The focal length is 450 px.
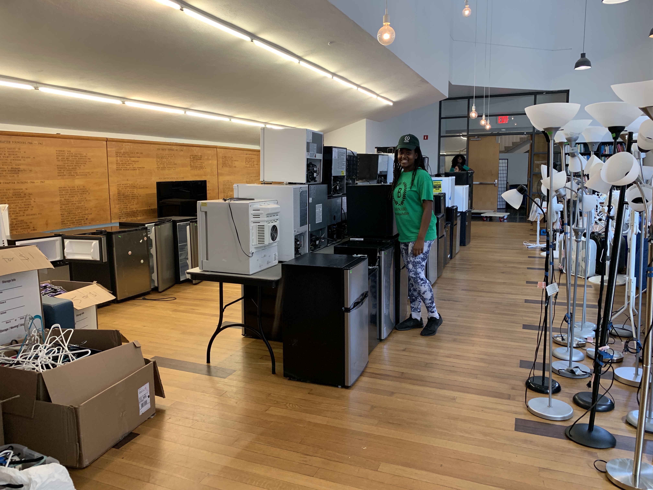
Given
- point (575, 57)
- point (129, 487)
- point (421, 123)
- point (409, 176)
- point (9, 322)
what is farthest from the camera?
point (421, 123)

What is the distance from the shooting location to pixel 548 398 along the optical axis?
9.02 ft

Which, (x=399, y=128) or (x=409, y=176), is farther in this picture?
(x=399, y=128)

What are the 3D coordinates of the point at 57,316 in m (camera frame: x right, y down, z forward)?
(-1.67, 0.44, 2.76)

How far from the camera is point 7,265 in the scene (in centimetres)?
233

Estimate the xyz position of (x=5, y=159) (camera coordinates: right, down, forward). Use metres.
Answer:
(-3.30, -0.87, 4.58)

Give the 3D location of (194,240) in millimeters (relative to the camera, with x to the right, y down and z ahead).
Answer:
(-1850, -65, 6246)

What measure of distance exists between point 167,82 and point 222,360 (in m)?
3.15

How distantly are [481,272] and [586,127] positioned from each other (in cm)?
383

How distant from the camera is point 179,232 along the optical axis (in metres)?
5.98

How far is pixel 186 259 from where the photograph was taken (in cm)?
609

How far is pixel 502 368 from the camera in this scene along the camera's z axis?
329cm

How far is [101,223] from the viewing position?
5.77m

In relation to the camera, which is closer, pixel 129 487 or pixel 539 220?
pixel 129 487

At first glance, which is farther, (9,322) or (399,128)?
(399,128)

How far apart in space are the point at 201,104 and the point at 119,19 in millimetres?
2393

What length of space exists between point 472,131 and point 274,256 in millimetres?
11877

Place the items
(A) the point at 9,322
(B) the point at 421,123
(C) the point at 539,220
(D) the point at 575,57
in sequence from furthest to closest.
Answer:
(B) the point at 421,123 → (D) the point at 575,57 → (C) the point at 539,220 → (A) the point at 9,322

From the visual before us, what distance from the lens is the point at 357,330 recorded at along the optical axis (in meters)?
3.06

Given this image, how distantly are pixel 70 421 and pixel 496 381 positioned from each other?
2.59 meters

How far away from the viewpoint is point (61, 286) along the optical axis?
11.3 feet

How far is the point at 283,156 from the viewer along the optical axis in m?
3.80

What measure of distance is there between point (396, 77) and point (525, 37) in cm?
651
